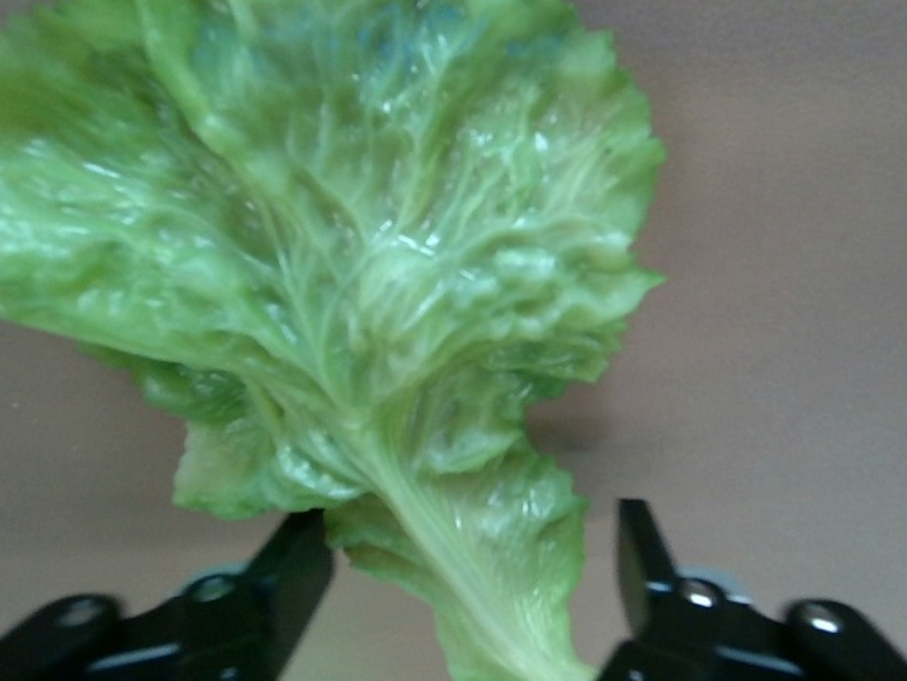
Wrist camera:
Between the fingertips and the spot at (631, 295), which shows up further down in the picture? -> the fingertips
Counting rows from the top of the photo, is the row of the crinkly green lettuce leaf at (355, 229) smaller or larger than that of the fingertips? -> smaller
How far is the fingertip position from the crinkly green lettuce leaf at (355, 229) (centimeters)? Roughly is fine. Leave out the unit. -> 10
